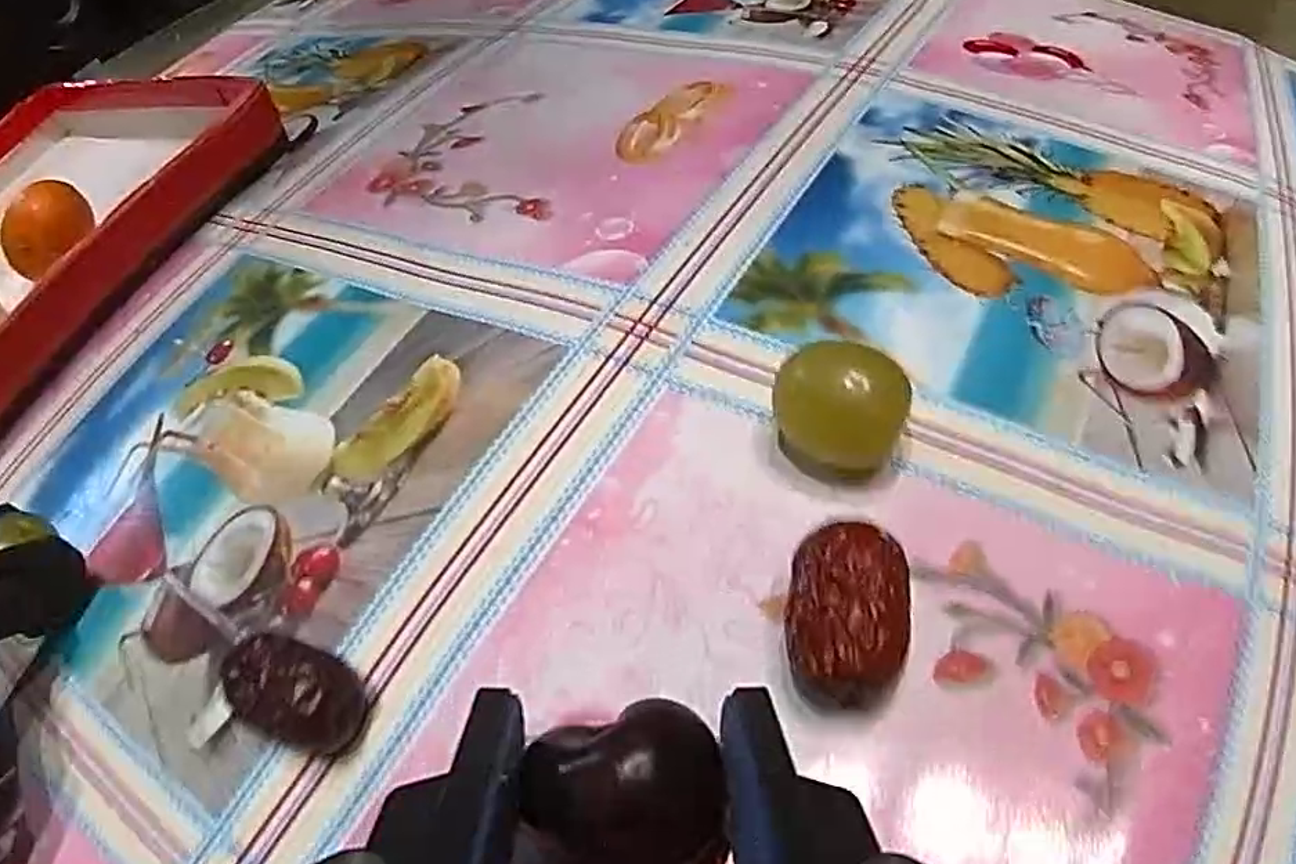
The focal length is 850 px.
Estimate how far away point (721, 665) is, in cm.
13.9
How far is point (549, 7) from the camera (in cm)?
31.9
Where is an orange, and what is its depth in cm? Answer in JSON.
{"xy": [44, 219], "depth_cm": 22.6}
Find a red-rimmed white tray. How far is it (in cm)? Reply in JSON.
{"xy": [137, 132], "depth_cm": 30.8}
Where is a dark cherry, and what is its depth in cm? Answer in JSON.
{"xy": [628, 799], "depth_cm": 10.6}
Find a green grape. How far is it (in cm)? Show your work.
Pixel: (836, 394)
Endpoints: (775, 384), (902, 427)
Size in pixels = √((902 − 775)² + (427 − 384)²) = 134 px
True size ≈ 2.5 cm
Distance from the camera = focal length × true size / size in pixels = 850 × 2.5 / 134 = 15.9 cm
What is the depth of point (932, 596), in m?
0.140
